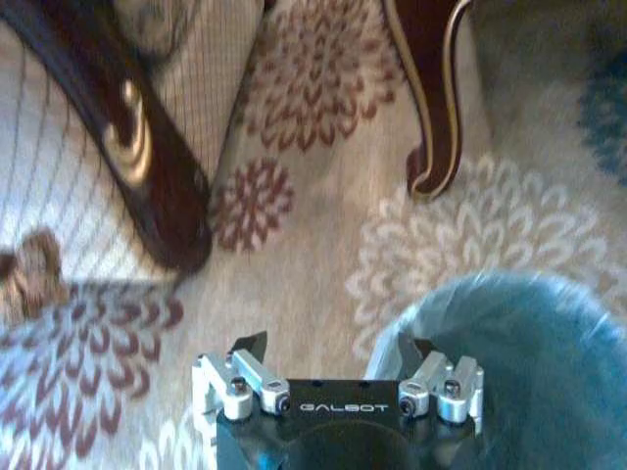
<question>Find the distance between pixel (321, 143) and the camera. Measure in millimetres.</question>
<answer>Depth: 803 millimetres.</answer>
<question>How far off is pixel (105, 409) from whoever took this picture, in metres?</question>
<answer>The camera is 0.612 metres from pixel (105, 409).</answer>
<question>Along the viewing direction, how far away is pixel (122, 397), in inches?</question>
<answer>Roughly 24.2 inches from the viewpoint.</answer>
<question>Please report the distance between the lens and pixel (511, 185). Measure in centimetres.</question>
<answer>The depth is 62.1 centimetres.</answer>
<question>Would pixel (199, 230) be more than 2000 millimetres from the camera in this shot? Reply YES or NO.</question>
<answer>NO</answer>
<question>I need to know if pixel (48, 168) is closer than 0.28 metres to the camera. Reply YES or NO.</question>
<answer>NO</answer>
